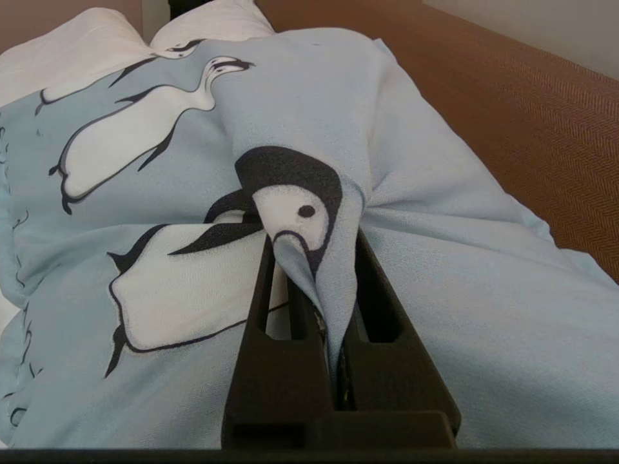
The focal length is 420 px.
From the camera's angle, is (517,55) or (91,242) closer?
(91,242)

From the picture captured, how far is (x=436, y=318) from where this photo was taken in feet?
0.41

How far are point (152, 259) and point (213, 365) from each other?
0.05 metres

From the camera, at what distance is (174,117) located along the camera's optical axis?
0.18 metres

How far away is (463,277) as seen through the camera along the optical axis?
5.34 inches

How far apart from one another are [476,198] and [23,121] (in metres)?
0.28

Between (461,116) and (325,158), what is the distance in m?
0.51

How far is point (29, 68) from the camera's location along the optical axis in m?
1.04

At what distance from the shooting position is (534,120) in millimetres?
471

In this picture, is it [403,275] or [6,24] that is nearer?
[403,275]

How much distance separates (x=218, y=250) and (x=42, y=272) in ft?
0.35

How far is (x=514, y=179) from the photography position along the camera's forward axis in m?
0.49

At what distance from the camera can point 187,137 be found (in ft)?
0.55

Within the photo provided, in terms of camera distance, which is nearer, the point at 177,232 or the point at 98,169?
the point at 177,232

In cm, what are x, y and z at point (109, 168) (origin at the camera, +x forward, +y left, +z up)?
(18.4, 9.2, 2.9)

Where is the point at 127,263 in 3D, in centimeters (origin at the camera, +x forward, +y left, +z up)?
(14.5, 6.5, -1.1)

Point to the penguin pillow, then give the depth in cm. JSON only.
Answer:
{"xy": [180, 194], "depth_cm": 15.3}

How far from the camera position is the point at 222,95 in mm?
161
